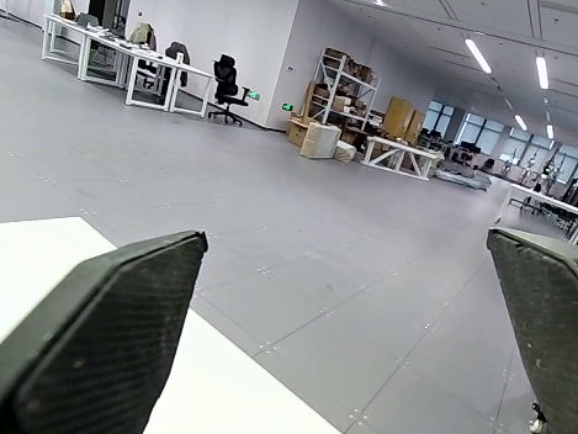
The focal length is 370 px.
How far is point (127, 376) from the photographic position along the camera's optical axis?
72 mm

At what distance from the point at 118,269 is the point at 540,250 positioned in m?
0.081

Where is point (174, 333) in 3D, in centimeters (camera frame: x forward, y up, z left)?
(9.1, -2.7, 2.6)

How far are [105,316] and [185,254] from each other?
30 mm

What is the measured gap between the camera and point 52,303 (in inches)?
2.54

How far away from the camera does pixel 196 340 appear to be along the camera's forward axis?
568 millimetres

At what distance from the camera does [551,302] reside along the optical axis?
0.066m

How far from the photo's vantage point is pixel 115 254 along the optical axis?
0.076 metres

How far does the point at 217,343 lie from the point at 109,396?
53.4cm

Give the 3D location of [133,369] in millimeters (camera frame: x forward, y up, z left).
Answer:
(74, -28, 28)

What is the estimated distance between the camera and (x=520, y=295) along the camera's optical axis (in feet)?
0.258

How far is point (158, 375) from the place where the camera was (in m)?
0.084

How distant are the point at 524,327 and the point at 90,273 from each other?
0.289 ft

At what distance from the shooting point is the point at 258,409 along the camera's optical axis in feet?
1.570

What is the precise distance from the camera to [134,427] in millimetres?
75

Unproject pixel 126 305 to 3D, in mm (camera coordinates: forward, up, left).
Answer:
(71, -16, 29)

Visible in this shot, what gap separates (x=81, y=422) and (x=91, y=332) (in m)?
0.013
